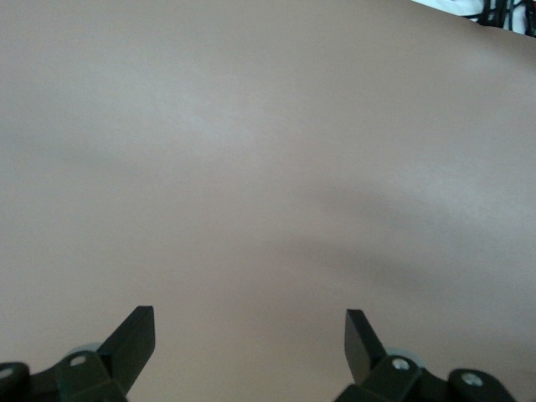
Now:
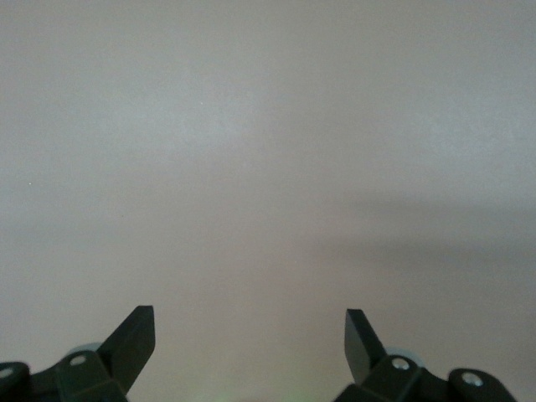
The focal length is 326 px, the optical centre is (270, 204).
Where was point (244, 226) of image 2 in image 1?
[211, 296]
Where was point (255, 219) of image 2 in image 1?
[225, 292]
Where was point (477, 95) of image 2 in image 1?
[497, 226]
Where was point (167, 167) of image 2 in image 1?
[142, 211]
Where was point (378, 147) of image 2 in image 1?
[379, 252]
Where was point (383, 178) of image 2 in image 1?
[375, 285]
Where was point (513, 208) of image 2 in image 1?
[502, 350]
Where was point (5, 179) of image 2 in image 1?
out of view
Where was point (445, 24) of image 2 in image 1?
[485, 143]
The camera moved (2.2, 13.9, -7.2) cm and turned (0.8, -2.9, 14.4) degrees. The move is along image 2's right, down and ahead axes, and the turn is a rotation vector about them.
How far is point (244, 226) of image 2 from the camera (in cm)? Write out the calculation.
Match in image 1: (211, 296)
Lens distortion: small
Corrected for the turn = (211, 296) rotated by (-0.8, 2.9, -14.4) degrees = (253, 310)
Shift in y = 310 - 226 = 84 px
Pixels from centre = 310 - 204 = 106 px
Depth = (focal length · move down - pixels from centre · move ahead) / shift = (326 · 13.9 - 106 · (-7.2)) / 84 = (4531.4 - (-763.2)) / 84 = 5294.6 / 84 = 63.0 cm
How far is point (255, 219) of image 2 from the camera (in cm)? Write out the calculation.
Match in image 1: (225, 292)
Lens distortion: small
Corrected for the turn = (225, 292) rotated by (-0.8, 2.9, -14.4) degrees = (265, 303)
Shift in y = 303 - 219 = 84 px
Pixels from centre = 303 - 204 = 99 px
Depth = (focal length · move down - pixels from centre · move ahead) / shift = (326 · 13.9 - 99 · (-7.2)) / 84 = (4531.4 - (-712.8)) / 84 = 5244.2 / 84 = 62.4 cm
